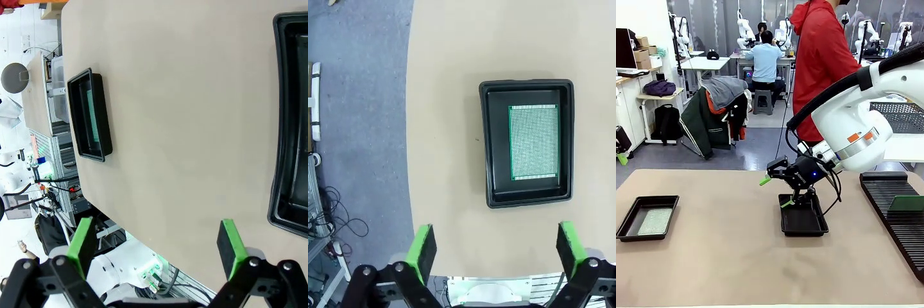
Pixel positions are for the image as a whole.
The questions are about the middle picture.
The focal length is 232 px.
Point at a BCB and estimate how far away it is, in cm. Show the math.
Pixel: (533, 142)
Endpoints: (533, 104), (535, 178)
Span in pixels = √((535 - 533)² + (178 - 104)²) = 74 px
True span ≈ 11.9 cm
Distance = focal length × true span / span in pixels = 232 × 11.9 / 74 = 37.3 cm
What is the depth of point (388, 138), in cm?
117.7
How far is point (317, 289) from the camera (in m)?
1.296
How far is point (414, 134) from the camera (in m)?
0.345
